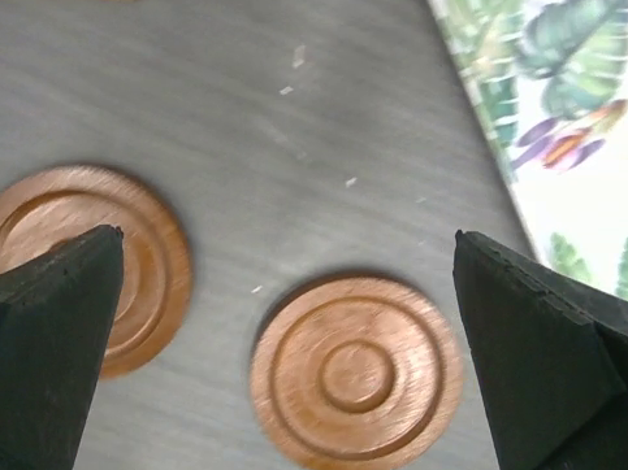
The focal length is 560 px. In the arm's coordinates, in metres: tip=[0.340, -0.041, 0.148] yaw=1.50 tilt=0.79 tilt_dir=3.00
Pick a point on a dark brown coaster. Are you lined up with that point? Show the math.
Dark brown coaster: pixel (355, 364)
Spot straight below the gripper: (272, 187)
Gap right in the image ≈ 0.042 m
Gap up in the image ≈ -0.091 m
Image right, in the arm's axes = (cos(yaw), sin(yaw)) = (cos(1.50), sin(1.50)) = (0.071, 0.997)
Image up, in the arm's axes = (-sin(yaw), cos(yaw)) = (-0.997, 0.071)
Move = gap right · image right + gap up · image up = 0.042 · (0.071, 0.997) + (-0.091) · (-0.997, 0.071) = (0.094, 0.035) m
Target = tip + move = (0.340, -0.041) + (0.094, 0.035) = (0.434, -0.006) m
Length of the move = √(0.094² + 0.035²) = 0.100 m
Lined up (within 0.02 m)? 0.100 ≥ 0.02, so no
